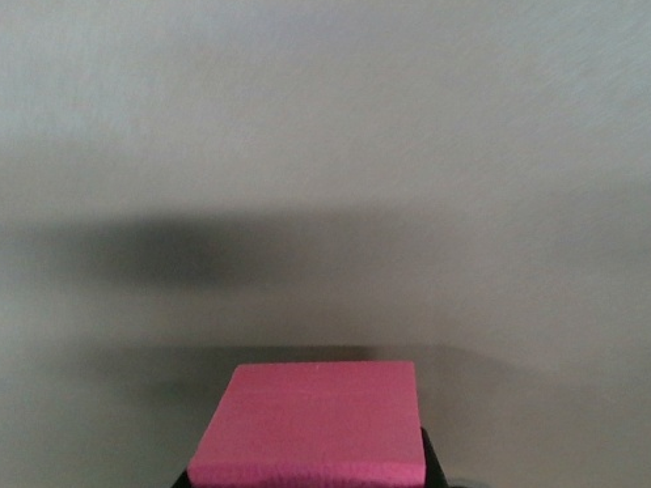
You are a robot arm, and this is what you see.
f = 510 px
Prompt: Range to the point at x=578, y=281?
[1] 18.1 cm
[2] 39.5 cm
Response: 1

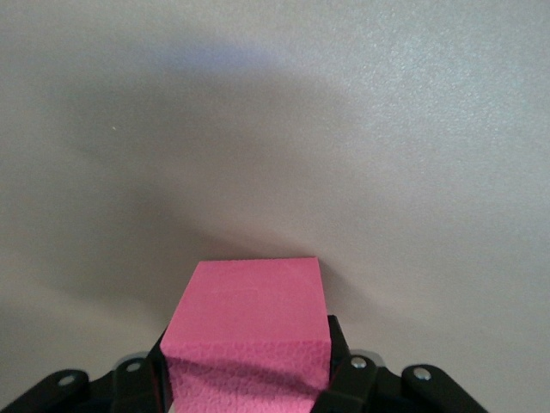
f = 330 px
Prompt: Range to the point at x=339, y=337?
[1] 22.5 cm
[2] 13.2 cm
Response: 2

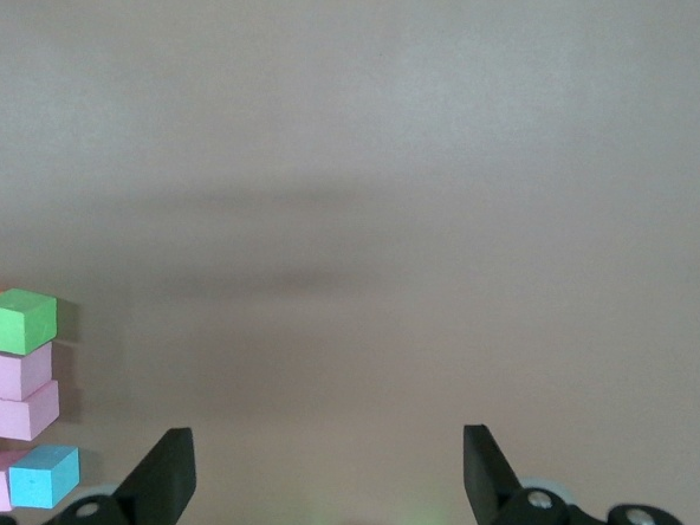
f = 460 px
Prompt: Range to the point at x=297, y=365?
[1] 30.7 cm
[2] 280.8 cm
[3] 64.1 cm
[4] 134.2 cm
Response: 3

